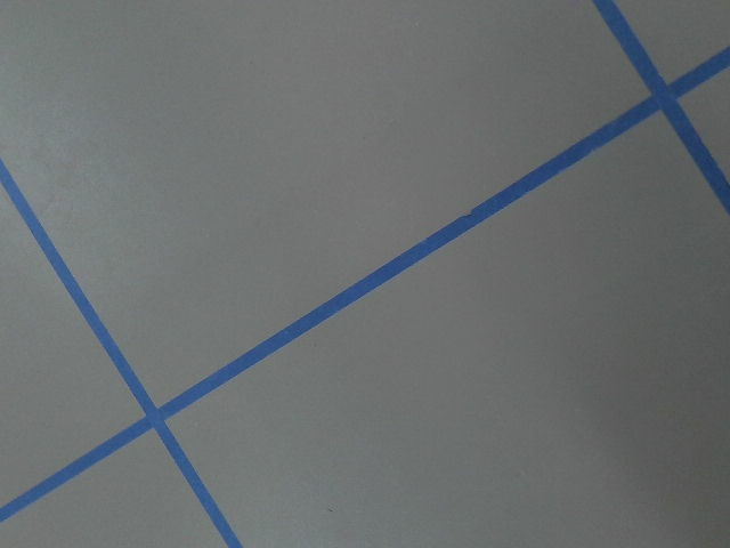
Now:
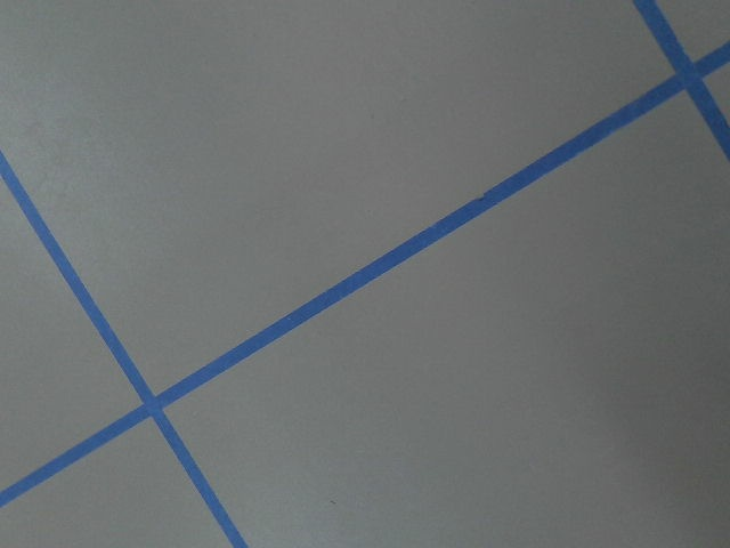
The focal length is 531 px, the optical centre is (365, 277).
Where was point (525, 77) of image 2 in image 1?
[509, 99]
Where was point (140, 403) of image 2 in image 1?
[143, 415]
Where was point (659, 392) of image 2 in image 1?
[644, 399]
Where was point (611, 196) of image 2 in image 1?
[593, 212]
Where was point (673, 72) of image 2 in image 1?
[649, 93]
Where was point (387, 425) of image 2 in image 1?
[382, 434]
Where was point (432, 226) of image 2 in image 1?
[423, 242]
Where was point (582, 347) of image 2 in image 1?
[568, 356]
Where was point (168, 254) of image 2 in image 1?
[170, 270]
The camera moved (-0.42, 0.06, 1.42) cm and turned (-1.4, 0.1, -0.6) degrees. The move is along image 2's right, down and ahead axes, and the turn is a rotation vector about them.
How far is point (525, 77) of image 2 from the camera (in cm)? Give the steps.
Match in image 1: (509, 99)
Lens distortion: small
Without the rotation = (509, 99) rotated by (1.4, -0.1, 0.6) degrees = (511, 86)
Parallax in x = 511 - 525 = -14 px
Pixels from centre = 511 - 365 = 146 px
Depth = (focal length · move right - pixels from centre · move ahead) / parallax = (531 · (-0.42) - 146 · 1.42) / (-14) = (-223.02 - 207.32) / (-14) = -430.34 / (-14) = 30.7 cm
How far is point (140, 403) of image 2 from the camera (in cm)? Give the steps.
Match in image 1: (143, 415)
Lens distortion: small
Without the rotation = (143, 415) rotated by (1.4, -0.1, 0.6) degrees = (142, 399)
Parallax in y = 399 - 403 = -4 px, too small to triangulate
Depth by eye ≈ 37.8 cm
